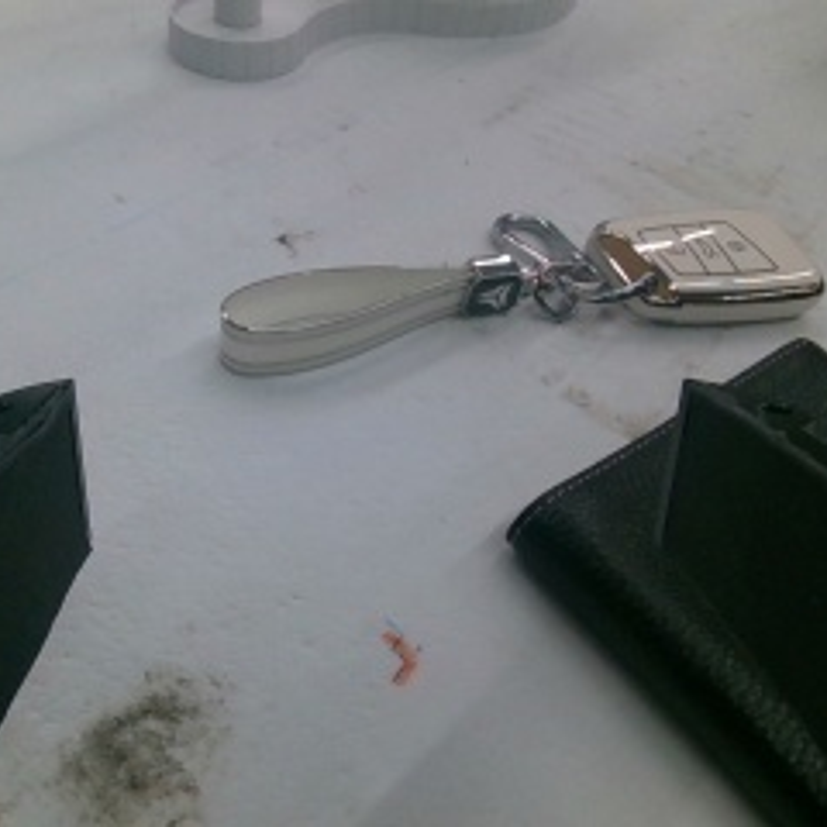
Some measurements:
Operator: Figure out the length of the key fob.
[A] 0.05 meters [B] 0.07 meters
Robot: [B] 0.07 meters
